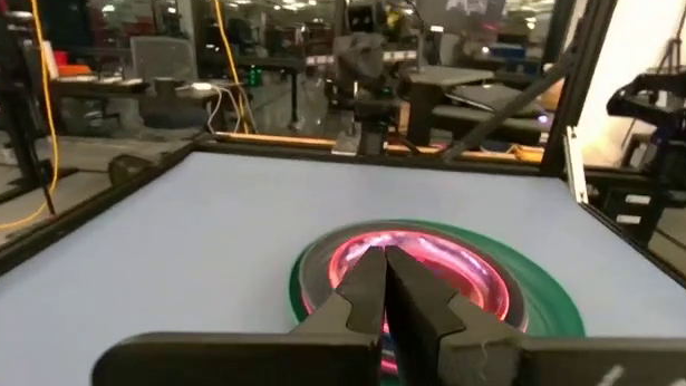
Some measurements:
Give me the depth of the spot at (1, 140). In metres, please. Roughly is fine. 3.21 metres
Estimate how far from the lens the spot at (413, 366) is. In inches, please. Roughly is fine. 3 inches
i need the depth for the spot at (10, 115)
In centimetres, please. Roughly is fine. 230 centimetres
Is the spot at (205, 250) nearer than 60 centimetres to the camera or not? yes
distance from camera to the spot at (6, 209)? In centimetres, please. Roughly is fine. 217 centimetres
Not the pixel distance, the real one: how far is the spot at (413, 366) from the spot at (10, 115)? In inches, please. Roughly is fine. 123 inches
